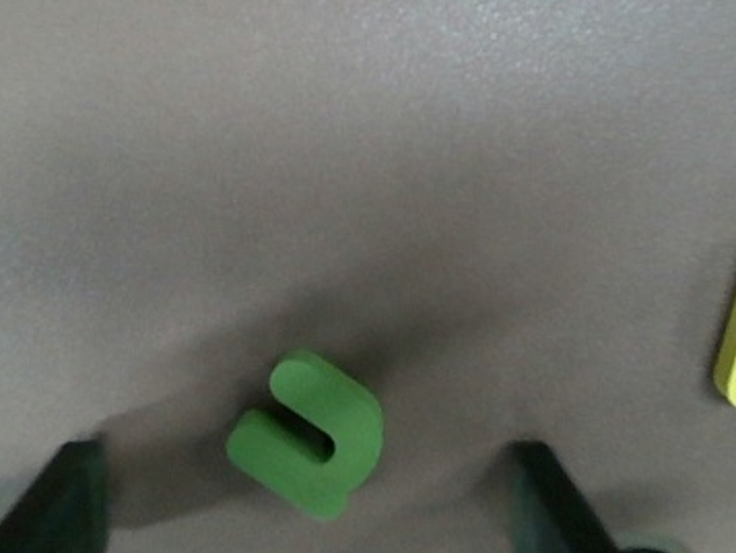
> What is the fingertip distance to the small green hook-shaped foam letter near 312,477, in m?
0.022
